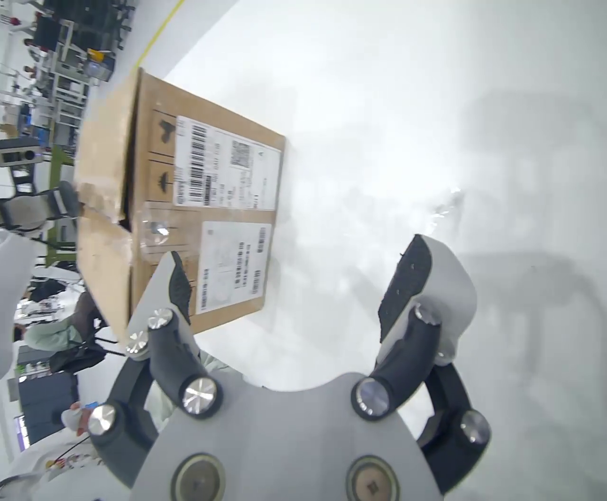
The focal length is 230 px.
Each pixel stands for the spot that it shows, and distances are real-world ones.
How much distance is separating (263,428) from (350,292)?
19.1 cm

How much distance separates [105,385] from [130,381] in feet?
13.588

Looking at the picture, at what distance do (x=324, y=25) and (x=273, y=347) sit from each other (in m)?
0.397

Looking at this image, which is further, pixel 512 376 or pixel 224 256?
pixel 224 256

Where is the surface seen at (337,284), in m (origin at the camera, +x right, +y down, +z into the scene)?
(0.046, 0.048, 0.242)

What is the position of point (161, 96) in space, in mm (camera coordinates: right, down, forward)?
(-105, -115, 176)

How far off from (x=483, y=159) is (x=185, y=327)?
21.6 centimetres

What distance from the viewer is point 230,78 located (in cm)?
35.4

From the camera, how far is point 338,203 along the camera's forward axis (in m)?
0.238

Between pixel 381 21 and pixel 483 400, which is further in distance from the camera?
pixel 381 21

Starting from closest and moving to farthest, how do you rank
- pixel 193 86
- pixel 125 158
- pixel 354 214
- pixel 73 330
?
pixel 125 158, pixel 354 214, pixel 193 86, pixel 73 330

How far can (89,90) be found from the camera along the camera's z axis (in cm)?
381.2

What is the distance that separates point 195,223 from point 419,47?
25.5 cm

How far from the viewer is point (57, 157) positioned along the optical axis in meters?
1.256

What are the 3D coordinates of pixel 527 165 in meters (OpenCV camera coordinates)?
(0.161, -0.051, 0.141)

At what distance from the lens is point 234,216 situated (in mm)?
252

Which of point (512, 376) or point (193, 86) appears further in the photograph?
point (193, 86)

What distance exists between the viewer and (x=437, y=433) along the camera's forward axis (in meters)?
0.060

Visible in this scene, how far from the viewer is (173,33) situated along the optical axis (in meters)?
1.954

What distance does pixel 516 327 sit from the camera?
14.7 cm

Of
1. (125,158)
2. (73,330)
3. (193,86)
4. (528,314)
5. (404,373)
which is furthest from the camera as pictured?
(73,330)

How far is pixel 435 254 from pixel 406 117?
0.163m

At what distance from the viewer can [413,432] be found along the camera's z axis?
0.629 ft
